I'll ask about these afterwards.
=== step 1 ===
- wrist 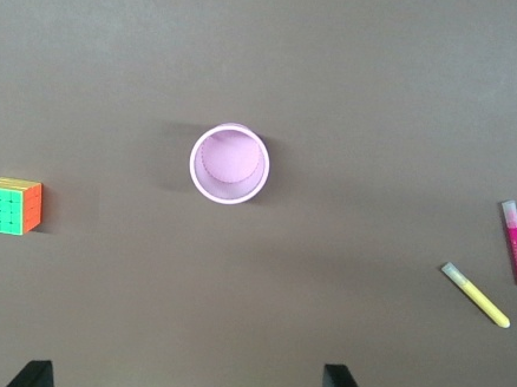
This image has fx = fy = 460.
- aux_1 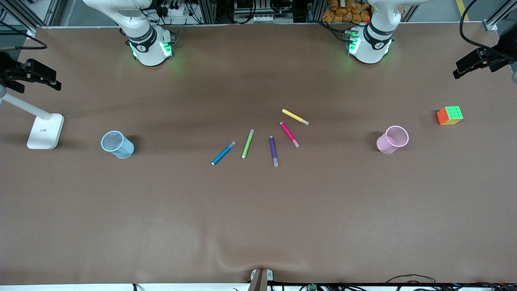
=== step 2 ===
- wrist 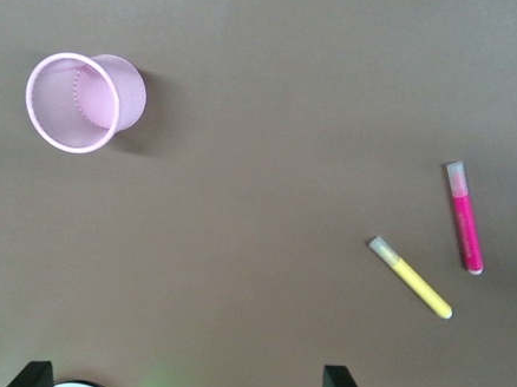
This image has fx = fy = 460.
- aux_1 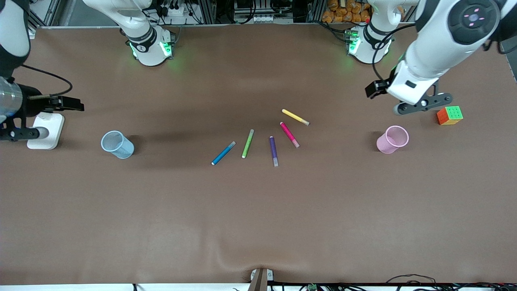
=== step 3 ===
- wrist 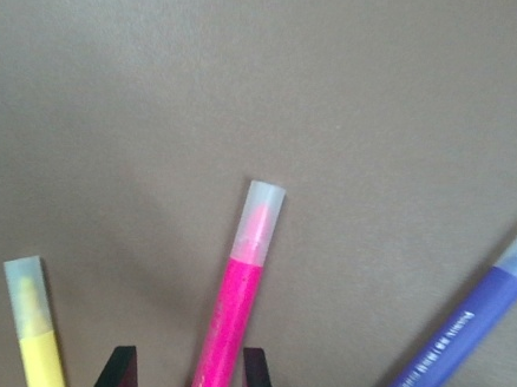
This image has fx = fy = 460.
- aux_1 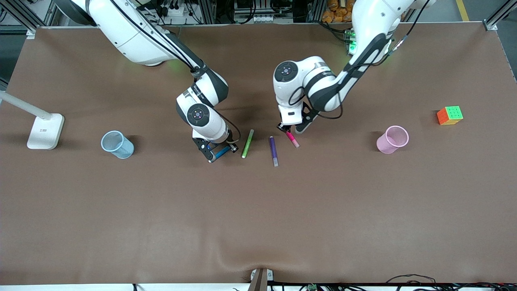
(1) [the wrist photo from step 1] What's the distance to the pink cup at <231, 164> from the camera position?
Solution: Approximately 61.5 cm.
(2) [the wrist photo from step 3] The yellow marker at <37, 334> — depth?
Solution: It's 19.1 cm away.
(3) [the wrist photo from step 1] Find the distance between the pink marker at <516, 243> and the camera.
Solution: Estimated at 65.0 cm.
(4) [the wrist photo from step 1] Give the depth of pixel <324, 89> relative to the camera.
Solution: Roughly 60.3 cm from the viewpoint.
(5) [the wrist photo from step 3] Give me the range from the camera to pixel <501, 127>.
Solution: Estimated at 20.9 cm.
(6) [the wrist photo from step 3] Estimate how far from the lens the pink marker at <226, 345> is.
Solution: It's 19.3 cm away.
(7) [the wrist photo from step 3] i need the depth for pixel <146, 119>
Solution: I'd estimate 20.5 cm.
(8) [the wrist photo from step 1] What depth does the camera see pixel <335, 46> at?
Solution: It's about 59.2 cm away.
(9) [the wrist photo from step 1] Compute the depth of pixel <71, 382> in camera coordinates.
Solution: I'd say 68.3 cm.
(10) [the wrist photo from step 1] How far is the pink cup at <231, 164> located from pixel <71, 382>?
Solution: Just about 43.1 cm.
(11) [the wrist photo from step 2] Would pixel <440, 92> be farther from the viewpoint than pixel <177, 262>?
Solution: nope
